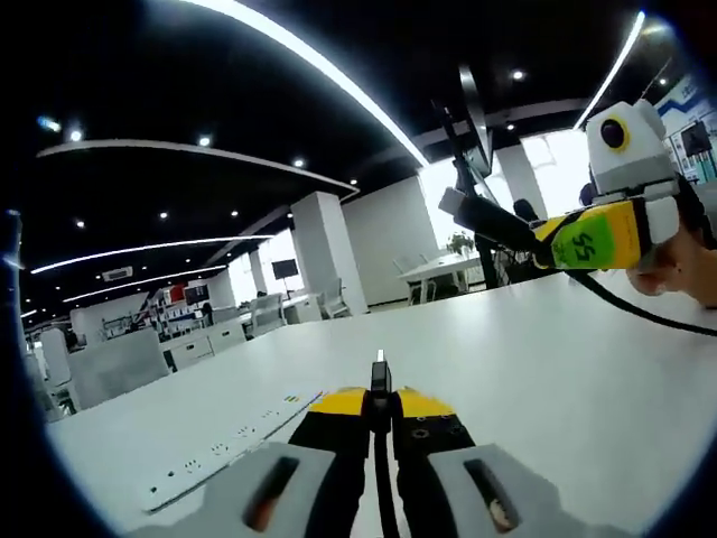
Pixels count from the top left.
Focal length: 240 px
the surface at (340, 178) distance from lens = 13.6 feet
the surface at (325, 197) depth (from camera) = 13.7 feet
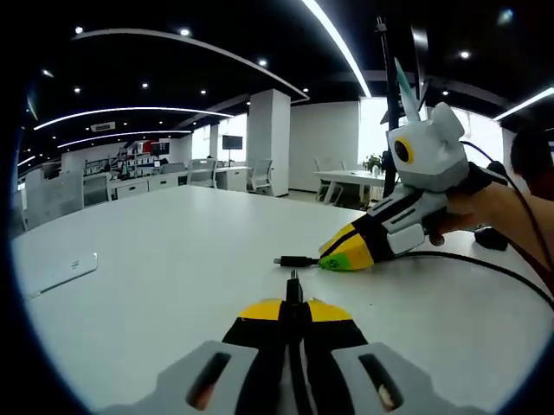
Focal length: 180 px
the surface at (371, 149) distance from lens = 12.5 feet
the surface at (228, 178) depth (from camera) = 8.0 feet
